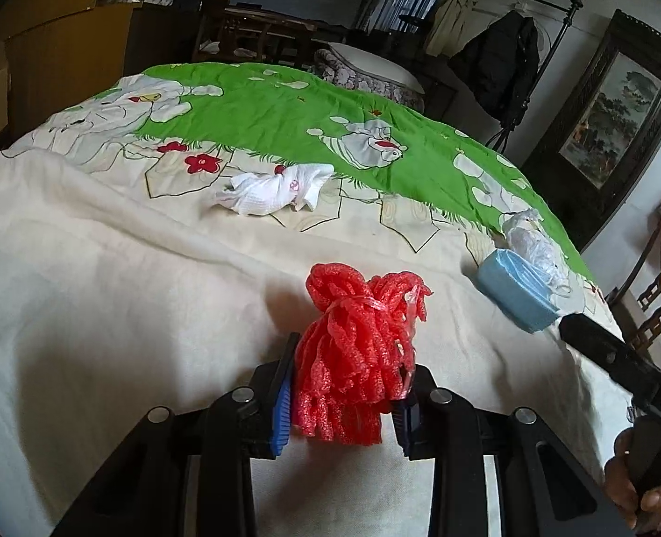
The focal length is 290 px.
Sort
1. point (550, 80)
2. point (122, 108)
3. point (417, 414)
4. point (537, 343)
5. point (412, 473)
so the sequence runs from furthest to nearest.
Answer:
point (550, 80) > point (122, 108) > point (537, 343) > point (412, 473) > point (417, 414)

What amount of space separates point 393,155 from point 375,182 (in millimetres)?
82

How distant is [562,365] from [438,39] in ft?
7.599

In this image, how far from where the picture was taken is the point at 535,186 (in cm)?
129.6

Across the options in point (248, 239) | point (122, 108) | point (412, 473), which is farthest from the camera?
point (122, 108)

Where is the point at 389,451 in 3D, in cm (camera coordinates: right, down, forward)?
(2.4, 7.6, 10.1)

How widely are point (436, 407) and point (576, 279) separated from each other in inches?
16.40

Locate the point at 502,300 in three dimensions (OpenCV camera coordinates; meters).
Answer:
(0.128, 0.024, 0.186)

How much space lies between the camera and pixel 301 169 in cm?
17.3

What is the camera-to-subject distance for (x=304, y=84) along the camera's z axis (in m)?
0.441

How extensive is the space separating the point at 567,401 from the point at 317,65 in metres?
2.088

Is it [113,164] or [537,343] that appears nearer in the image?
[113,164]

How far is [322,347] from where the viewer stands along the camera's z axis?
8.5 cm

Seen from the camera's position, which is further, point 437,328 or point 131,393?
point 437,328

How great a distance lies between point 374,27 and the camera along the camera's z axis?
248.4cm

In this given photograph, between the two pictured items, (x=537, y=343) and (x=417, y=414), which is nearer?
(x=417, y=414)

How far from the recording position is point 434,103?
1.968 m

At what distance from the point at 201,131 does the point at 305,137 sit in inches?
4.14

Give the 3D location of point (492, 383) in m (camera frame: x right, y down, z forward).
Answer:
(0.094, 0.068, 0.140)

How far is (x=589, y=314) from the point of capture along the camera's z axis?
261 mm

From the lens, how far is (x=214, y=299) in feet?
0.404

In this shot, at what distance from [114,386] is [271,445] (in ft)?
0.235

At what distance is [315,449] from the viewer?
0.094 meters
